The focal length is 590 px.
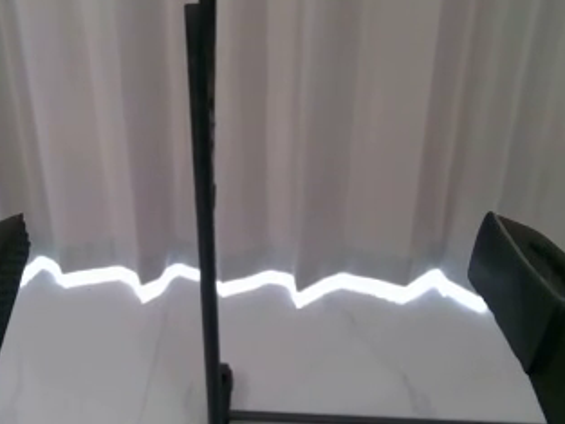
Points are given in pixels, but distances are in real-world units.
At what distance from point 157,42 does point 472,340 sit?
36.73 inches

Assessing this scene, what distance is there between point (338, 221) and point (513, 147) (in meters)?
0.420

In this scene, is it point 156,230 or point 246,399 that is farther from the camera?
point 156,230

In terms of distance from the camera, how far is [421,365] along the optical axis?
1.243m

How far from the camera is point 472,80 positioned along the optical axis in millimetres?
1343

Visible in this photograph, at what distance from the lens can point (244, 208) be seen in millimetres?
1447

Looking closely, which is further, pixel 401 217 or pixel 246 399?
pixel 401 217

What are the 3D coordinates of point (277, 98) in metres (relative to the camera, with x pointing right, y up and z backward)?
(-0.018, 0.250, -1.329)

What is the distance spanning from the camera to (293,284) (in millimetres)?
1462

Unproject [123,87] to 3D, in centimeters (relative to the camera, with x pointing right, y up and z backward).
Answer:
(-35.3, 27.5, -128.1)

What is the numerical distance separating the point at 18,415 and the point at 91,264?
1.590 ft

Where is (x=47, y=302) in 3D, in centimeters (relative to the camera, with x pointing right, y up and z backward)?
(-55.8, -21.3, -132.5)

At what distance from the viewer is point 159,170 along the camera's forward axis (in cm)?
139.5

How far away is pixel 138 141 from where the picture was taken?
4.410 feet

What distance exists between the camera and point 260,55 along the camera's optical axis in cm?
128.4

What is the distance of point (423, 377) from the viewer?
47.73 inches

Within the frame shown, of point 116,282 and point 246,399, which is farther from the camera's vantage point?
point 116,282

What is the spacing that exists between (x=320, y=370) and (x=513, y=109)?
697 mm

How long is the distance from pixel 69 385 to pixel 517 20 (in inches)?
45.80

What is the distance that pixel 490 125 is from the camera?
137.3 cm

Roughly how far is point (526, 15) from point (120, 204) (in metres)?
0.960
